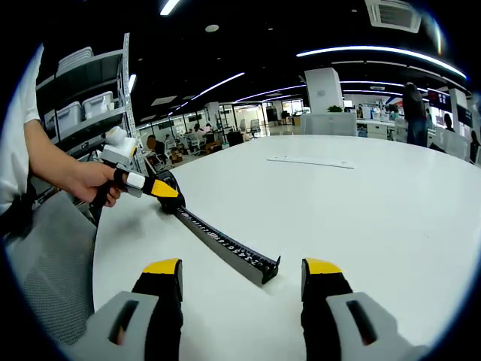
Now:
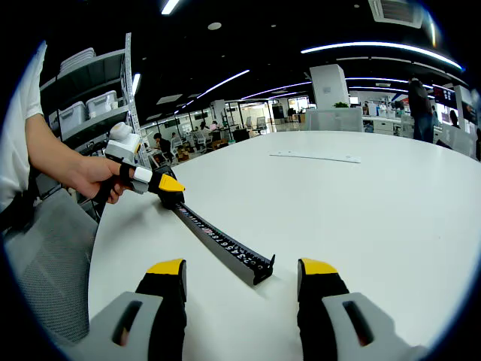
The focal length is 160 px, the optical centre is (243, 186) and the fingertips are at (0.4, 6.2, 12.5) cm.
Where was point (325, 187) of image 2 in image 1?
[322, 192]
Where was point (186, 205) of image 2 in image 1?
[187, 210]
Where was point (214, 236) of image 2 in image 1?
[220, 240]
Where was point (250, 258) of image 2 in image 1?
[257, 260]
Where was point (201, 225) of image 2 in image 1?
[205, 229]
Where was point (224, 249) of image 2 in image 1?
[231, 252]
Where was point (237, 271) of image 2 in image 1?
[245, 273]
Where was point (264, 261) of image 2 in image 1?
[271, 262]
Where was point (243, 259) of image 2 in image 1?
[250, 261]
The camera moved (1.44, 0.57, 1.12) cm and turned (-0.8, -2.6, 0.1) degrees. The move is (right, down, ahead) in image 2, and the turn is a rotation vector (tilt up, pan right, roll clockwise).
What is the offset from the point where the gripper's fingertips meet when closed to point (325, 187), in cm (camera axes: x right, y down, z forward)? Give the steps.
Match in image 1: (322, 192)
Lens distortion: small
Corrected for the turn = (322, 192) rotated by (0.8, 2.6, -0.1) degrees = (331, 190)
Shift in x = 331 - 325 = 6 px, too small to triangulate
Depth ≈ 25.5 cm
Right of the camera ≈ 14.5 cm
Down from the camera ≈ 0.2 cm
From the fingertips = (right, down, depth) - fingertips = (14.5, 0.2, 25.5) - (0.4, 6.2, 12.5) = (14.1, -6.0, 13.0) cm
Between the fingers? no
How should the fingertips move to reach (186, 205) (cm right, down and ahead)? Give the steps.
Match in image 1: (187, 210)
Lens distortion: small
Corrected for the turn = (187, 210) rotated by (0.8, 2.6, -0.1) degrees = (195, 207)
Shift in x = 195 - 186 = 9 px, too small to triangulate
Depth ≈ 28.7 cm
Right of the camera ≈ -10.9 cm
Down from the camera ≈ 3.7 cm
From the fingertips = (right, down, depth) - fingertips = (-10.9, 3.7, 28.7) - (0.4, 6.2, 12.5) = (-11.3, -2.5, 16.2) cm
Between the fingers? no
